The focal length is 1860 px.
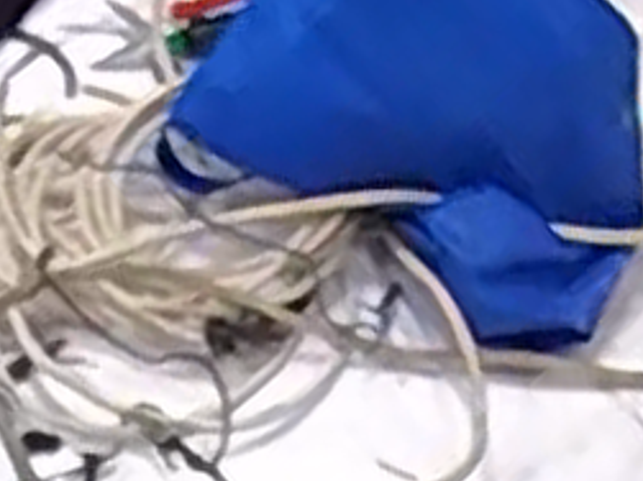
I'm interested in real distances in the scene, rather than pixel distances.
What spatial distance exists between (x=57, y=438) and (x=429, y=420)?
269 mm

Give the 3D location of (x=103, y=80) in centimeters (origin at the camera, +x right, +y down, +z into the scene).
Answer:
(-18.2, -13.5, 163.1)

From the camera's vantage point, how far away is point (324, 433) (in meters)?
1.373

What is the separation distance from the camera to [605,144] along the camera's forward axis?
1457 millimetres

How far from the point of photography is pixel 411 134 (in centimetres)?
142.6

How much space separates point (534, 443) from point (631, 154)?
0.857ft

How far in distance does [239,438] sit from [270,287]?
12.4 centimetres

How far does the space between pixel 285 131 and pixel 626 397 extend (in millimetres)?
335

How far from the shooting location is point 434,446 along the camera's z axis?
1.356 metres

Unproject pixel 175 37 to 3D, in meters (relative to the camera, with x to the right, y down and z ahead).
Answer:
(-0.122, -0.173, 1.636)

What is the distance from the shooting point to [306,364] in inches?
55.12

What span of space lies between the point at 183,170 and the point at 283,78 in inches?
4.15

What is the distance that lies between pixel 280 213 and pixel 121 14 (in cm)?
30.1

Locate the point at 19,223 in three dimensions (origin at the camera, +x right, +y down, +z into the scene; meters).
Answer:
(-0.226, -0.011, 1.456)

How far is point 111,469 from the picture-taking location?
134.4 centimetres

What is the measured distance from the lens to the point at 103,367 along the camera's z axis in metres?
1.414

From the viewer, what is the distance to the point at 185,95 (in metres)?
1.496

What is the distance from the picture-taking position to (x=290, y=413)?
1386 mm
